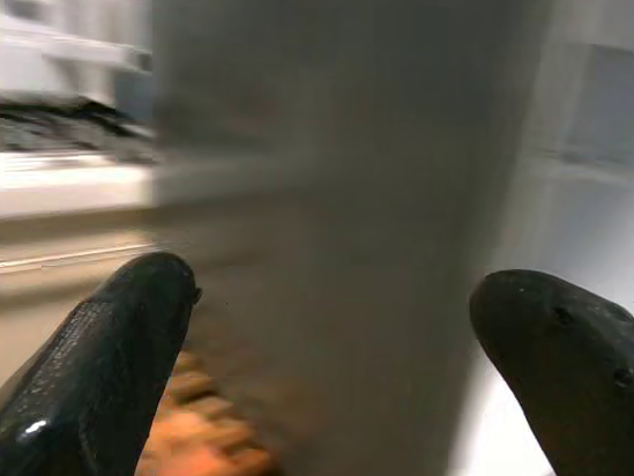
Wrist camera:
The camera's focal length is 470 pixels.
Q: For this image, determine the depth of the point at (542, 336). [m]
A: 0.08 meters
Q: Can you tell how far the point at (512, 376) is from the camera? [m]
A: 0.09 meters
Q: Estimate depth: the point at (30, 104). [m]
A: 0.80 meters
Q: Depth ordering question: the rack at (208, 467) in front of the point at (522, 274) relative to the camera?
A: No
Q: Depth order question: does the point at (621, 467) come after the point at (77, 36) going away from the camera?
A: No
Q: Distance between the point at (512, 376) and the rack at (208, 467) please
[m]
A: 0.32 meters
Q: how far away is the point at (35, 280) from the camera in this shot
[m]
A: 0.50 meters
